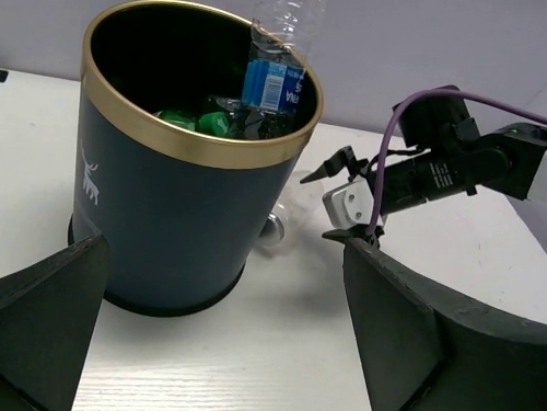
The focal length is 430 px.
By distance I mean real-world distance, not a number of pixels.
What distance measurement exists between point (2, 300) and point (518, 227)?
0.96m

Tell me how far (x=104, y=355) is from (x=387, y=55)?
689mm

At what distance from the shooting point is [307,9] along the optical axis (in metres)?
0.40

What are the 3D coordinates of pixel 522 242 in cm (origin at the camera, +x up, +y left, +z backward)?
(-7.0, -47.3, -85.4)

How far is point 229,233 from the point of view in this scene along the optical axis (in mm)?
408

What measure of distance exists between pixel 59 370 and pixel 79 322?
0.051 ft

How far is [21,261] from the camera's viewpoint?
1.539ft

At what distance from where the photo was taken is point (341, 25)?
0.74 m

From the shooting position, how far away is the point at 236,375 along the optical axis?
0.48 metres

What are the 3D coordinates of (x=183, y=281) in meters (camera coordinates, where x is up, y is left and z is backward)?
(-0.079, 0.095, -0.446)

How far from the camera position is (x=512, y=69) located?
0.90 meters

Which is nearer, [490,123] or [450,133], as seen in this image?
[450,133]

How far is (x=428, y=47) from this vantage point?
0.81 meters

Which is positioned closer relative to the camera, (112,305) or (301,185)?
(112,305)

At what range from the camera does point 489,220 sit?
86.5 cm

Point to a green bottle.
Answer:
(184, 120)

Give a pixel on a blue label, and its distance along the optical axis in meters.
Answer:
[278, 69], 0.401 meters

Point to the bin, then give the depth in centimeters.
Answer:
[172,217], 36.7 centimeters

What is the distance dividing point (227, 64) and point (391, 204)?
0.25 metres

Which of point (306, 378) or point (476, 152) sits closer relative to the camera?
point (476, 152)
